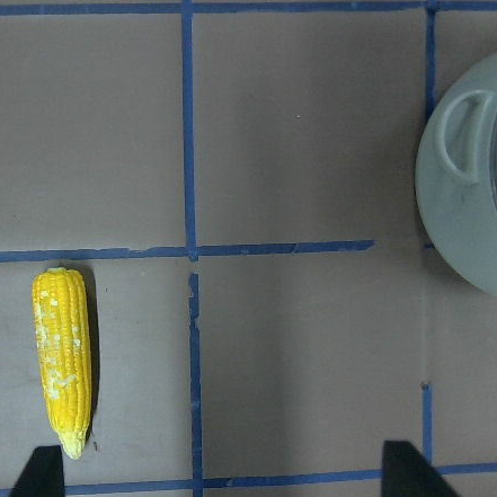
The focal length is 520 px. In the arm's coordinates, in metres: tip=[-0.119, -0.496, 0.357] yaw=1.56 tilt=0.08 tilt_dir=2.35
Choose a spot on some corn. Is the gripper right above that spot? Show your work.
Corn: pixel (58, 289)
Spot straight below the gripper: (170, 307)
Gap right in the picture ≈ -0.105 m
Gap up in the picture ≈ 0.024 m
Picture right, in the arm's axes = (cos(yaw), sin(yaw)) = (cos(1.56), sin(1.56)) = (0.011, 1.000)
Picture up, in the arm's axes = (-sin(yaw), cos(yaw)) = (-1.000, 0.011)
Move = gap right × picture right + gap up × picture up = -0.105 × (0.011, 1.000) + 0.024 × (-1.000, 0.011) = (-0.025, -0.105) m
Goal = tip + move = (-0.119, -0.496) + (-0.025, -0.105) = (-0.144, -0.601) m
Length of the move = √((-0.025)² + (-0.105)²) = 0.108 m
Lined up (within 0.02 m)? 0.108 ≥ 0.02, so no
